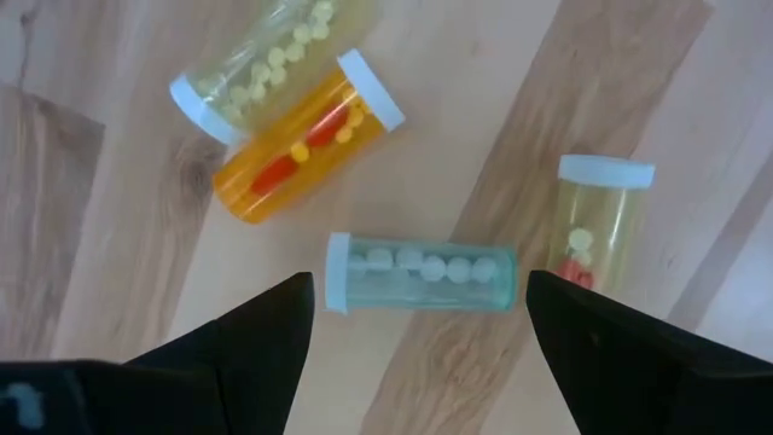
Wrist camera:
Q: In the direction the gripper is pointing, how far off is the pale green bottle at (420, 274)? A rough figure will do.
A: Looks like 2 cm.
Q: In the gripper's camera frame: up or down to point at the orange bottle at (307, 143)?
A: Up, toward the orange bottle at (307, 143).
Q: What is the forward (approach-axis) distance from the jaw tips to the orange bottle at (307, 143)? A rough figure will do.
A: Still 3 cm.
